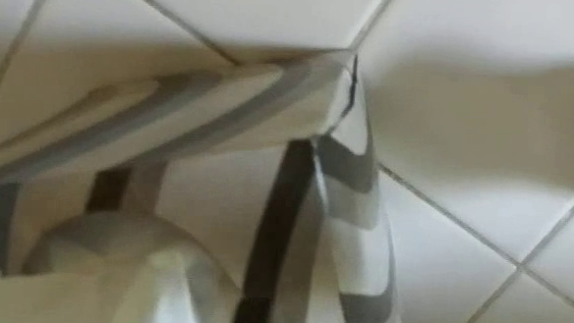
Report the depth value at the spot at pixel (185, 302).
7.0 inches

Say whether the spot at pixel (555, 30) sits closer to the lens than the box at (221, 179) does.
No

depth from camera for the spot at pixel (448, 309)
12.6 inches

